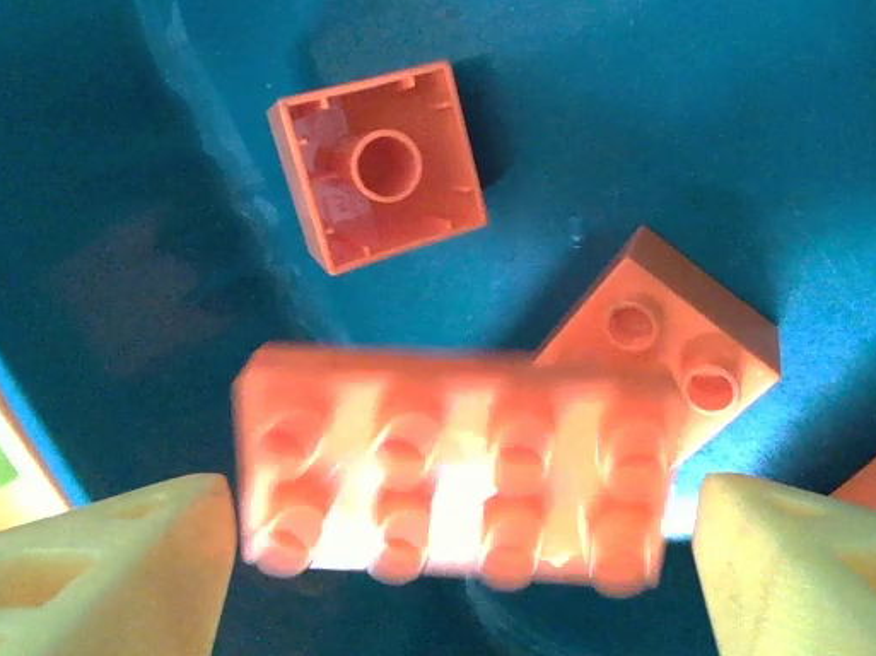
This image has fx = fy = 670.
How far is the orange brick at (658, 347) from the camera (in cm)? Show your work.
Actual size: about 3.1 cm
Opposite edges: (588, 292), (741, 411)
Size in the image = sqrt((741 - 588)^2 + (411 - 292)^2) = 194 px
Depth = focal length * actual size / size in the image = 670 * 3.1 / 194 = 10.7 cm
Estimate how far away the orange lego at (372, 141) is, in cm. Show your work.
Actual size: about 3.2 cm
Opposite edges: (357, 82), (400, 252)
Size in the image = sqrt((400 - 357)^2 + (252 - 82)^2) = 175 px
Depth = focal length * actual size / size in the image = 670 * 3.2 / 175 = 12.3 cm
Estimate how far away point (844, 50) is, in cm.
10.6
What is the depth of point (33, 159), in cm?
12.7
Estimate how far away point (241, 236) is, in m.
0.156
